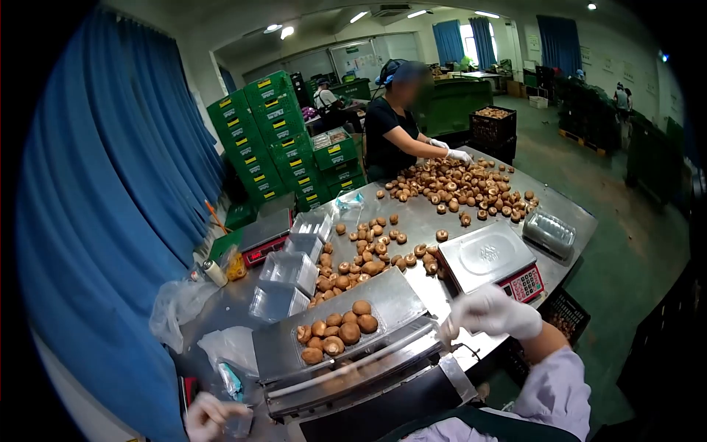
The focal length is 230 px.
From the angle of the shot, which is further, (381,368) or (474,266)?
(474,266)

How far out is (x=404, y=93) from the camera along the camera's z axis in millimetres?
1118

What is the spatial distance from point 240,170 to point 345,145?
103.5 cm

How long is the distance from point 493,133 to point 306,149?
5.643ft

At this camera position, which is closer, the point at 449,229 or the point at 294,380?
the point at 294,380

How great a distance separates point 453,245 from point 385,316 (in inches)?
13.83

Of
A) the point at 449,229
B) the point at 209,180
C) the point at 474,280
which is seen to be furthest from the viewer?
the point at 209,180

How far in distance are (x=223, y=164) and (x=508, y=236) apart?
3.052 meters

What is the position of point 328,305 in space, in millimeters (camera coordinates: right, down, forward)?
(-92, 220, 602)

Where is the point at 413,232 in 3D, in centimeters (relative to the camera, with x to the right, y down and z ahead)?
(22.3, 2.7, 95.9)

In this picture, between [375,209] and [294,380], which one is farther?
[375,209]

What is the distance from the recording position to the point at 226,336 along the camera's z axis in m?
0.666

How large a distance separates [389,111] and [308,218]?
0.703 m

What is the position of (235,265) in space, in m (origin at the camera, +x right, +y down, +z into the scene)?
(-0.629, 0.194, 0.998)

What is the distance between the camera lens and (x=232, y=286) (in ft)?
3.131

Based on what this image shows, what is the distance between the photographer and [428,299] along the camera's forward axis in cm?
78.5

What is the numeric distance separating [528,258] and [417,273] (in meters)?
0.413

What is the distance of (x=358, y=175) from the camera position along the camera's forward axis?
218.4cm

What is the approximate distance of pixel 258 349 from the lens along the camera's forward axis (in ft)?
1.739

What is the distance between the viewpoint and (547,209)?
0.815 m

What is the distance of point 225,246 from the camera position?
158.1 cm

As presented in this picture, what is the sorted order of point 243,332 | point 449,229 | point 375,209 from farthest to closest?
point 375,209 → point 449,229 → point 243,332

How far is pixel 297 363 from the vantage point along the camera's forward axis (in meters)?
0.494
